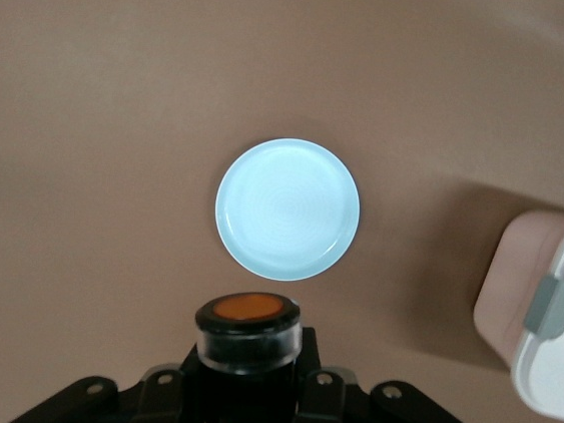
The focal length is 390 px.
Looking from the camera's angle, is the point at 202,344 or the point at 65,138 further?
the point at 65,138

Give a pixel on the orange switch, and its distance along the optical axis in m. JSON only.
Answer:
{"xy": [248, 323], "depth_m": 0.117}

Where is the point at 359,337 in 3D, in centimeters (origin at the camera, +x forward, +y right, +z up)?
(55.8, 11.1, -18.2)

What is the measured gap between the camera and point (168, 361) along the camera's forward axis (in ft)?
1.80

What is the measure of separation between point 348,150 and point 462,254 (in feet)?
0.72

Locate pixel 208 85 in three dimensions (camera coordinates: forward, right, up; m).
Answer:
(0.487, -0.092, 0.158)

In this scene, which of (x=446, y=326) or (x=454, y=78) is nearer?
(x=454, y=78)

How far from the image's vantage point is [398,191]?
0.52 meters

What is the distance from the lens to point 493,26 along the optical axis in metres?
0.49

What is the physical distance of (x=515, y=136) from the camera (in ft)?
1.71

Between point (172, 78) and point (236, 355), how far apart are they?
0.44 metres

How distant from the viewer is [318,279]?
539 millimetres

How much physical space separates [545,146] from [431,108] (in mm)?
170

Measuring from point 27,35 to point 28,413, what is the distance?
0.51m

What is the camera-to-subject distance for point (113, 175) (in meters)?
0.50

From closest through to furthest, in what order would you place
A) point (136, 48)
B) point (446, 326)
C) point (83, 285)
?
point (136, 48), point (83, 285), point (446, 326)

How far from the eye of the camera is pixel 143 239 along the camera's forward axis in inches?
20.32

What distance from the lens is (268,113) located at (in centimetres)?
49.7
